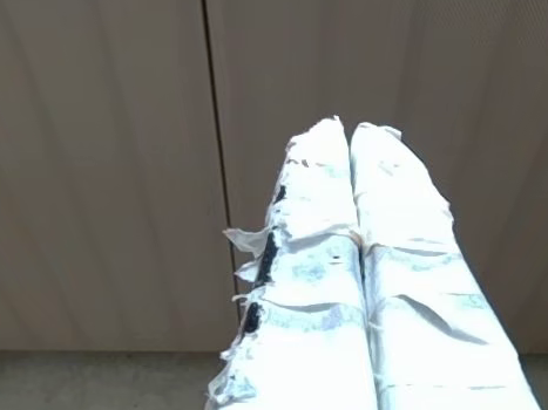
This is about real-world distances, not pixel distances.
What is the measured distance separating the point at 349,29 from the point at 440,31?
0.045m

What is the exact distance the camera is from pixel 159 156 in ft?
1.522

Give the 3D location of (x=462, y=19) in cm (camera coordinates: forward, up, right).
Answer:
(36.9, 9.0, 9.2)

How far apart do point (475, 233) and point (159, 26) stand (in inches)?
11.17

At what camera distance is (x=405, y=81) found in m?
0.407

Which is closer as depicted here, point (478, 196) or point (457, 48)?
point (457, 48)

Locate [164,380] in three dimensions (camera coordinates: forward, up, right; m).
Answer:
(0.774, -0.177, -0.110)

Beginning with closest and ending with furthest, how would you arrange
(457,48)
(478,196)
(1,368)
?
(457,48)
(478,196)
(1,368)

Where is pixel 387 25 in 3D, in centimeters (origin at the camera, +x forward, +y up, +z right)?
(37.2, 8.8, 5.6)

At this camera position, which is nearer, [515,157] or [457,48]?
[457,48]

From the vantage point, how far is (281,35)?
14.90 inches

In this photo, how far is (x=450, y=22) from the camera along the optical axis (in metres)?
0.370

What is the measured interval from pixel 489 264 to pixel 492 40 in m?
0.245

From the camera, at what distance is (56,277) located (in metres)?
0.602

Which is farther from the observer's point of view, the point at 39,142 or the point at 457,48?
the point at 39,142

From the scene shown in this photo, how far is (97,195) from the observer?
503mm

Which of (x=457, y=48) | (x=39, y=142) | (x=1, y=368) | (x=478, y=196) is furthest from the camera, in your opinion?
(x=1, y=368)

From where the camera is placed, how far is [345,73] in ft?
1.318

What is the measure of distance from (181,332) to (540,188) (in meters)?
0.347

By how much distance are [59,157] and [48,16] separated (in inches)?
4.62

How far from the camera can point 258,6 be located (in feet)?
1.188

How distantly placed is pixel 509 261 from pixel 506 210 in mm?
77

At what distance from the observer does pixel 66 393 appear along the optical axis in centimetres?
76.8
